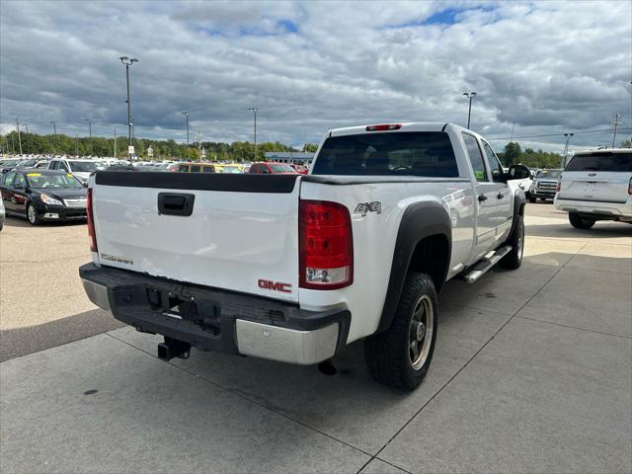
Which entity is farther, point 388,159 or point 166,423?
point 388,159

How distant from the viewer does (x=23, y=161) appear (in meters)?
39.1

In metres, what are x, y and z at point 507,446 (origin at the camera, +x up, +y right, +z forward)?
(-1.22, 1.11, 2.63)

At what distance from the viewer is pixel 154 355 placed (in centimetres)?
387

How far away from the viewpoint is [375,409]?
3.04 metres

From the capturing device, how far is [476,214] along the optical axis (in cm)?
434

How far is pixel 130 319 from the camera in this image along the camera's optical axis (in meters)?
2.93

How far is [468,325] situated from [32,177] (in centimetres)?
1239

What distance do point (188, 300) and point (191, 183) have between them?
0.71 m

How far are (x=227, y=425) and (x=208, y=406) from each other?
284 mm

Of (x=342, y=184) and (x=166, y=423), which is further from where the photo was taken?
(x=166, y=423)

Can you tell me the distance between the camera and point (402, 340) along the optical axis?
2.95 meters

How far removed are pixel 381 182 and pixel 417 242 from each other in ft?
1.70

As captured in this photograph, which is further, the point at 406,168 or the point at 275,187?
the point at 406,168

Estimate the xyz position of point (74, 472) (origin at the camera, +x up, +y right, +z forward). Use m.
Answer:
(-1.25, -1.28, 2.40)

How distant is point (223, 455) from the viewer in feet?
8.34

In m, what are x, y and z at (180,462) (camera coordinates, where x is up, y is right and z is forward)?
(-1.24, -0.75, 2.48)

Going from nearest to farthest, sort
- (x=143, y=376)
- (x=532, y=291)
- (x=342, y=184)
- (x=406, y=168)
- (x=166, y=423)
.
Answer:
(x=342, y=184) < (x=166, y=423) < (x=143, y=376) < (x=406, y=168) < (x=532, y=291)

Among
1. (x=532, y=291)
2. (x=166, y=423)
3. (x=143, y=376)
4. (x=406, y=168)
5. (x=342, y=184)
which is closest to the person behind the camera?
(x=342, y=184)

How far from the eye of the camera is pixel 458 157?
4312 millimetres

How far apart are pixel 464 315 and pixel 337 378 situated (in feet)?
6.72

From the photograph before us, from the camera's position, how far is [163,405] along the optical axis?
3.07 meters

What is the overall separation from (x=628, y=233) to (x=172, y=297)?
12.4 meters
